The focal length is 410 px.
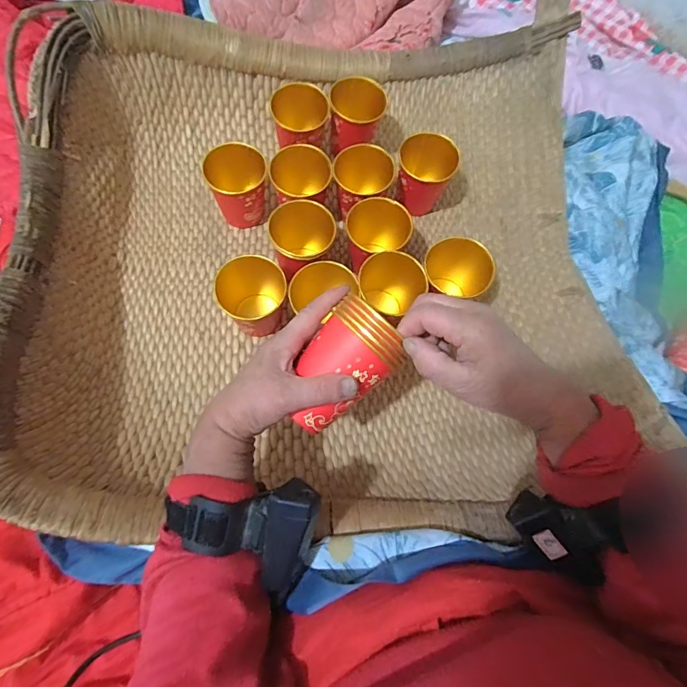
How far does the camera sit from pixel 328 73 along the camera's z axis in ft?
1.827

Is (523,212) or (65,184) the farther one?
(523,212)

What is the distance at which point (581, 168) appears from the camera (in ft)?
2.342

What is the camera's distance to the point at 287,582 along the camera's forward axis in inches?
11.48

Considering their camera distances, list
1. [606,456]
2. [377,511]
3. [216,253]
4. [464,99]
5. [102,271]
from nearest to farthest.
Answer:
[606,456] < [377,511] < [102,271] < [216,253] < [464,99]

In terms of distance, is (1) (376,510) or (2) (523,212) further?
(2) (523,212)

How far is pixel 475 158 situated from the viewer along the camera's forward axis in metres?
0.573

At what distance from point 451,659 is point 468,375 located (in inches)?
6.99

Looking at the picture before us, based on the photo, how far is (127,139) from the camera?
1.640ft

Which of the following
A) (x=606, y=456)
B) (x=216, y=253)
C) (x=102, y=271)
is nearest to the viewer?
(x=606, y=456)

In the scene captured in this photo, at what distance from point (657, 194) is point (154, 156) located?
79.8cm

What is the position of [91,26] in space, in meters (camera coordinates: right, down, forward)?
(-0.275, -0.345, 0.425)

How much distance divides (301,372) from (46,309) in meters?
0.265

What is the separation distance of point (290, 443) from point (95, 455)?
18.5 cm

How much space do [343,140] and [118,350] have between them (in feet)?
1.244

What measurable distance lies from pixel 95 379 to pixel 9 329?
109mm

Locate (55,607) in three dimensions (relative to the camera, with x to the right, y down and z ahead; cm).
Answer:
(-26.0, 23.6, 37.0)

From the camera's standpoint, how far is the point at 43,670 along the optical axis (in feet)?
1.271

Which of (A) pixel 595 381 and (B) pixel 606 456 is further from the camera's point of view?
(A) pixel 595 381

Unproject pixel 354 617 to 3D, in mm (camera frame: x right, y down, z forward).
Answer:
(7, 196, 303)

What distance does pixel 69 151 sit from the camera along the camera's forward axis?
1.388ft

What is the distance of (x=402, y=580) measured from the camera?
0.304m

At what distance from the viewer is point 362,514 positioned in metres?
0.370
